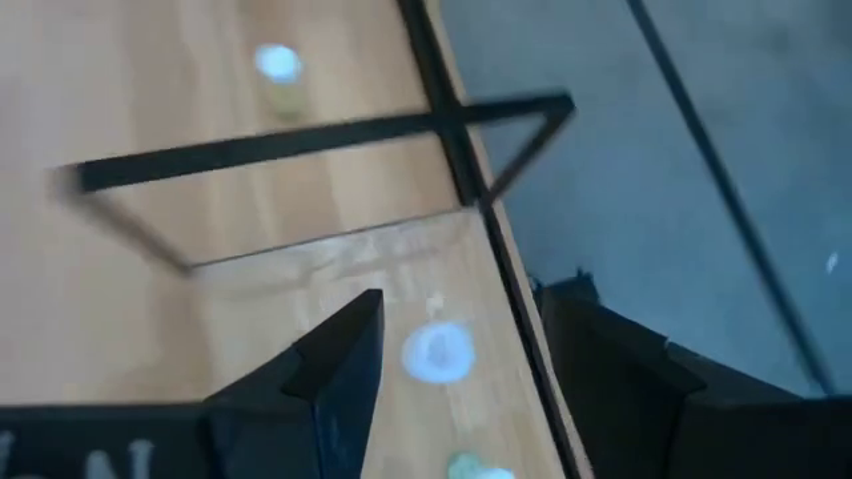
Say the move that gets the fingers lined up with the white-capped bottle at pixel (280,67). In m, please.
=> 0.111 to the left, 0.061 up
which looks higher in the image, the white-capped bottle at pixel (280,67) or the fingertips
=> the white-capped bottle at pixel (280,67)
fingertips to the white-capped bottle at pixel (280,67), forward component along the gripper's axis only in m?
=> 0.227
